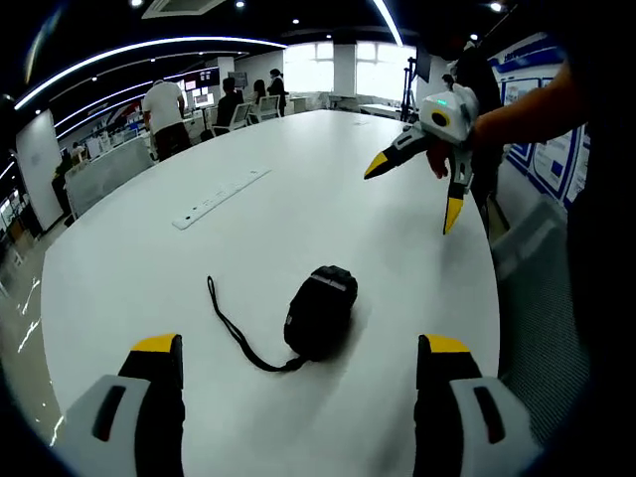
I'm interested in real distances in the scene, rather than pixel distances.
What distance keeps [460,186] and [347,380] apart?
272mm

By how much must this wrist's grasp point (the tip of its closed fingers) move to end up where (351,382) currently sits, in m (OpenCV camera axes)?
(0.040, 0.082, 0.060)

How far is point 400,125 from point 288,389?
5.718ft

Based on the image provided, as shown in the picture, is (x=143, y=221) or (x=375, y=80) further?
(x=375, y=80)

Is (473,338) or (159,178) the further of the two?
(159,178)

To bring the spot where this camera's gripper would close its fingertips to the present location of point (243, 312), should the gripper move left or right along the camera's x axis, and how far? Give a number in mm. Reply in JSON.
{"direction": "left", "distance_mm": 81}

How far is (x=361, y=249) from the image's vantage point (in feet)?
1.043

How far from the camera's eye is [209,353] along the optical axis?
19.4 centimetres

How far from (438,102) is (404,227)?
0.764ft

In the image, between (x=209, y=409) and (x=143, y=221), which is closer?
(x=209, y=409)

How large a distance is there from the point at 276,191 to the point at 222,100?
2.922 metres

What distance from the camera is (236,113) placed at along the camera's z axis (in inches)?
95.01

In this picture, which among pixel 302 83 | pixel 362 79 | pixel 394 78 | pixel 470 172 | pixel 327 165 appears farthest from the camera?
pixel 302 83

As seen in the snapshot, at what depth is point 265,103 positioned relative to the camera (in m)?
3.241

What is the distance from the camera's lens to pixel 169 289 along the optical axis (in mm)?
256

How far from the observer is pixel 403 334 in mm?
211

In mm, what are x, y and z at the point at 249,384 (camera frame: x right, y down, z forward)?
(-59, 144, 173)

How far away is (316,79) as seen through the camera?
15.950 feet

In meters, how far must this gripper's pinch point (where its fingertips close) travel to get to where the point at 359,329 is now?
0.126

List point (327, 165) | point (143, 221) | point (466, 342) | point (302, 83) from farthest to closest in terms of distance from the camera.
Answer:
point (302, 83) > point (327, 165) > point (143, 221) > point (466, 342)

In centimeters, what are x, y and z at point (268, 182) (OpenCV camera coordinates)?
(-9.7, -15.0, 49.6)

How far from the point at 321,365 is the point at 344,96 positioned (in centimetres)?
637.6

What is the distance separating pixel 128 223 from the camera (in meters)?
0.391

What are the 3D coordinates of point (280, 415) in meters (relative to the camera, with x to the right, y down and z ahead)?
(-0.026, 0.165, 0.149)

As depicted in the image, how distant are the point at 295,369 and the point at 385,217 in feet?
1.020

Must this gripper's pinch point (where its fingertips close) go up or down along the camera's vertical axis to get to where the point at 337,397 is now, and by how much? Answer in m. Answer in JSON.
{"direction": "down", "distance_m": 0.092}

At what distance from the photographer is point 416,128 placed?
0.259 m
